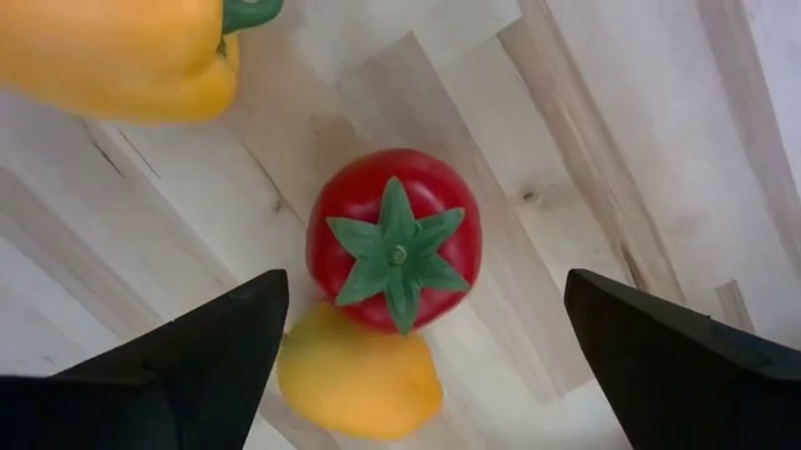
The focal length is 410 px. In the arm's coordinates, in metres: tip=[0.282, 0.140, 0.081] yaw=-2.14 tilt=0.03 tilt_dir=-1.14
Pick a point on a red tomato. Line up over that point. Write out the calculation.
Red tomato: at (394, 240)
Going straight down, the gripper lands at: (429, 247)
Offset right in the picture ≈ -0.011 m
Offset up in the picture ≈ 0.001 m
Picture right, in the arm's axes = (cos(yaw), sin(yaw)) = (cos(-2.14), sin(-2.14)) = (-0.539, -0.842)
Picture up, in the arm's axes = (-sin(yaw), cos(yaw)) = (0.842, -0.539)
Move = offset right × picture right + offset up × picture up = -0.011 × (-0.539, -0.842) + 0.001 × (0.842, -0.539) = (0.007, 0.009) m
Goal = tip + move = (0.282, 0.140) + (0.007, 0.009) = (0.289, 0.149) m
Distance to move = √(0.007² + 0.009²) = 0.011 m
Lined up before the move (within 0.02 m)? 0.011 < 0.02, so yes
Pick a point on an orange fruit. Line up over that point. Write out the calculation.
Orange fruit: at (357, 374)
Going straight down, the gripper lands at: (429, 247)
Offset right in the picture ≈ -0.026 m
Offset up in the picture ≈ -0.061 m
Picture right, in the arm's axes = (cos(yaw), sin(yaw)) = (cos(-2.14), sin(-2.14)) = (-0.539, -0.842)
Picture up, in the arm's axes = (-sin(yaw), cos(yaw)) = (0.842, -0.539)
Move = offset right × picture right + offset up × picture up = -0.026 × (-0.539, -0.842) + (-0.061) × (0.842, -0.539) = (-0.037, 0.055) m
Goal = tip + move = (0.282, 0.140) + (-0.037, 0.055) = (0.245, 0.195) m
Distance to move = √((-0.037)² + 0.055²) = 0.066 m
Lined up before the move (within 0.02 m)? 0.066 ≥ 0.02, so no
